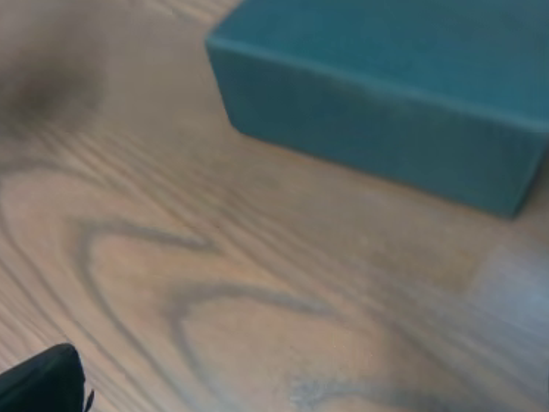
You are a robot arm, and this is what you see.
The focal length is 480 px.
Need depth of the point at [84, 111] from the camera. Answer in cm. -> 41.5cm
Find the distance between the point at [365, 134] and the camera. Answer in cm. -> 28.2cm
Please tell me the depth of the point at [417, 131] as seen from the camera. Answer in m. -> 0.258m
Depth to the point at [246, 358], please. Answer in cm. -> 26.6cm
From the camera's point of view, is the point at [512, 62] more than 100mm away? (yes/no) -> yes
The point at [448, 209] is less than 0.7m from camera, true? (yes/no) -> yes
